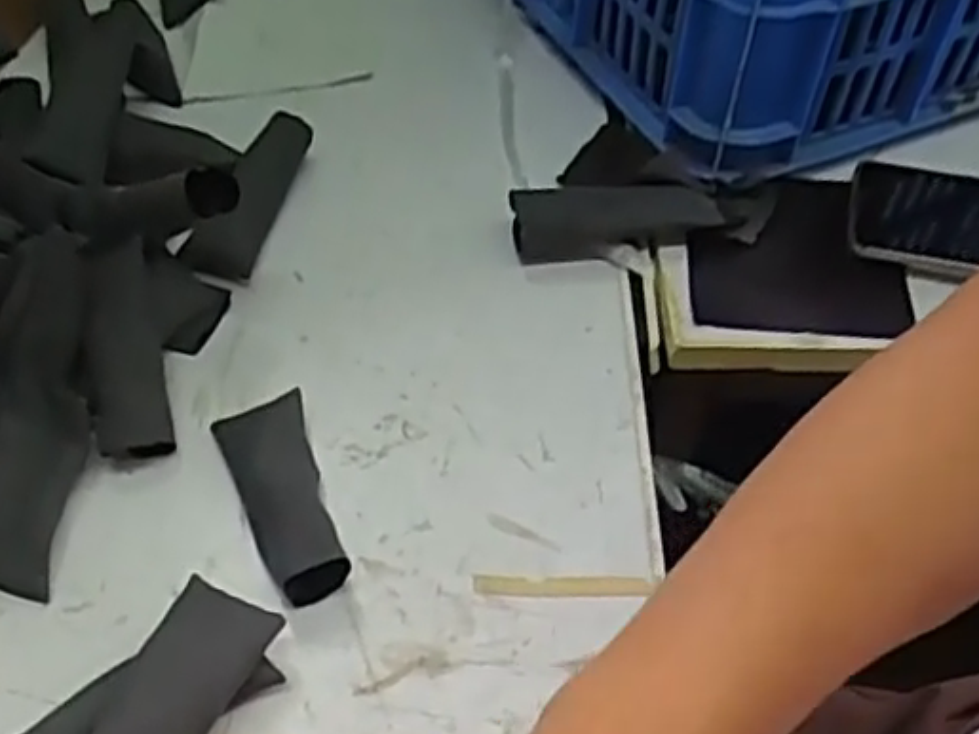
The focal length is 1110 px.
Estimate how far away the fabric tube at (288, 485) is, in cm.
48.4
